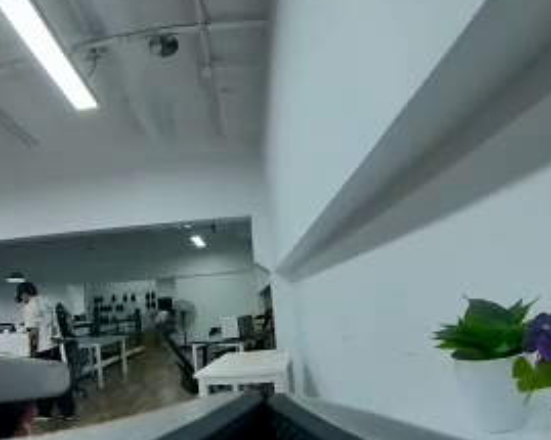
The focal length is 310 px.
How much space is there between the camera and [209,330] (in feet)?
14.31

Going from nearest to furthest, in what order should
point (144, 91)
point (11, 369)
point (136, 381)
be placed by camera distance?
point (11, 369) < point (144, 91) < point (136, 381)

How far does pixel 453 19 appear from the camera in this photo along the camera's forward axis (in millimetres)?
335

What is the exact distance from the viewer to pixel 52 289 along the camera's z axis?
437.8 centimetres

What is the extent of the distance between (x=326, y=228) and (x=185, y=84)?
215.8 centimetres

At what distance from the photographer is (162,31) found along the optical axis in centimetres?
193.2

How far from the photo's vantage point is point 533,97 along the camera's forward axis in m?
0.38

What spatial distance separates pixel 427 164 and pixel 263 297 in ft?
13.11

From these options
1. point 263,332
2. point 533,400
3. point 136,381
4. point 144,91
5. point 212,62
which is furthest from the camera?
point 136,381

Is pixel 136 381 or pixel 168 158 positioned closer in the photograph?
pixel 168 158

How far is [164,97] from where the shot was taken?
2.86 m

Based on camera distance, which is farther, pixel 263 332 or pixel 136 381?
pixel 136 381

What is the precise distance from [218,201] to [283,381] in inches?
81.70

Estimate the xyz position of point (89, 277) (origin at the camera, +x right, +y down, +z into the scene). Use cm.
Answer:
(-299.9, 88.4, 446.6)

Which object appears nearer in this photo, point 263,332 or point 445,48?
point 445,48

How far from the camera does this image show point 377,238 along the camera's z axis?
3.330ft

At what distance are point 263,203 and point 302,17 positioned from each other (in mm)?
2373

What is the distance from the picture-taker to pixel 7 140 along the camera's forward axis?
309.7cm

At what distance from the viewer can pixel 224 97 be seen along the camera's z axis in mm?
2823

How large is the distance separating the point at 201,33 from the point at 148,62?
2.168 feet

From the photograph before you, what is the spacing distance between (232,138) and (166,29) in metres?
1.67

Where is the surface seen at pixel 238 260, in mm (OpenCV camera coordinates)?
(-571, 631, 4723)

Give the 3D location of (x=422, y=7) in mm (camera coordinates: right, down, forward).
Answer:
(217, -318, 392)
